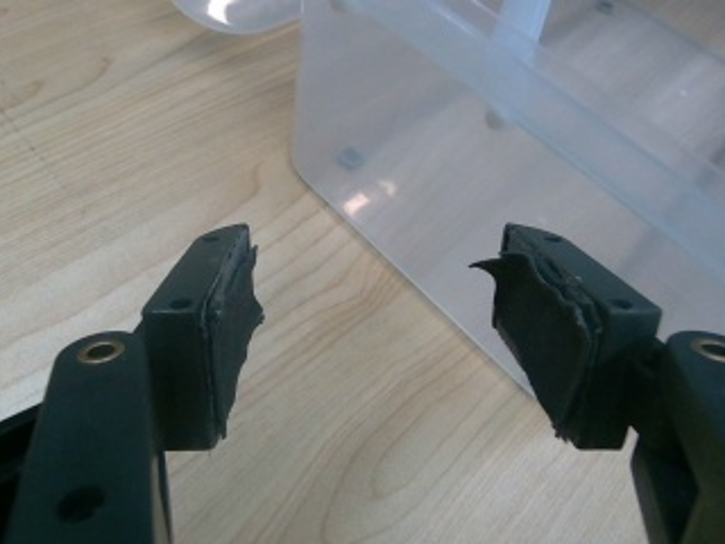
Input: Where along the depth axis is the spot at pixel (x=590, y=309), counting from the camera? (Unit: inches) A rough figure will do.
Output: 3 inches
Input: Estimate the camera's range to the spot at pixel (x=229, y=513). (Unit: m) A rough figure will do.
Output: 0.14 metres
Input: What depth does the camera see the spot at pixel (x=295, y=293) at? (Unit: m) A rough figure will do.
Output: 0.19 metres
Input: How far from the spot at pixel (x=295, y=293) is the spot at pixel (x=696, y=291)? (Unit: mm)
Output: 124 millimetres
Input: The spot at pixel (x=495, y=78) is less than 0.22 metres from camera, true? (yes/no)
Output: yes
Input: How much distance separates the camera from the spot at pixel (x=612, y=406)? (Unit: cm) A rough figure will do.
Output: 8 centimetres
